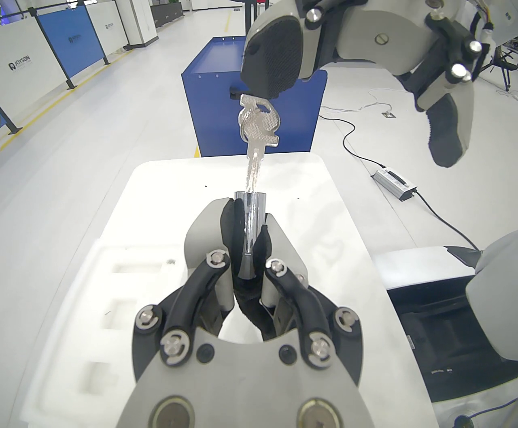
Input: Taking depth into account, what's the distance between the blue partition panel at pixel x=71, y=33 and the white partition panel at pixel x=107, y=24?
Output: approx 1.332 metres
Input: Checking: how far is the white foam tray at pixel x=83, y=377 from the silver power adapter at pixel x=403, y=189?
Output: It comes to 1.666 metres.
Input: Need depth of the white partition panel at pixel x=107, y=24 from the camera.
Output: About 3.773 metres from the camera.
